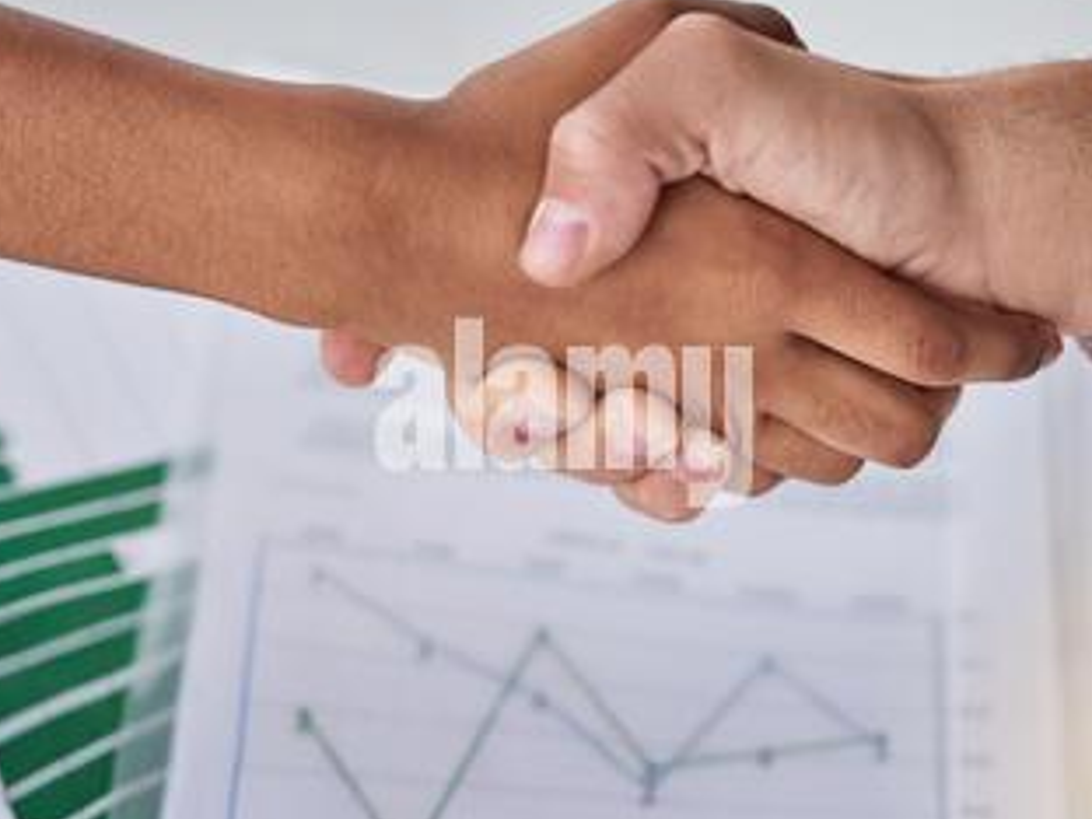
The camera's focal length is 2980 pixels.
> How far back from the lens is the sheet of paper @ (x=607, y=698)? Reply in plain English.
Approximately 72.4cm.
> Depth estimate for the surface at (x=463, y=621), please. Reply in plain English.
It's roughly 73.0cm from the lens.
> How far does the surface at (x=285, y=551) lie from the point of view of this shot? Reply in plain English.
73.4cm, roughly.
> what depth is the surface at (x=880, y=530) at
Reply in plain English.
75.6cm from the camera.
> Looking at this photo, what's the depth of the surface at (x=428, y=418)? Reply in plain English.
Estimated at 76.9cm.
> What's the straight distance from the surface at (x=285, y=551) over to the sheet of paper @ (x=607, y=698)? Reply in plain English.
Around 8.7cm.
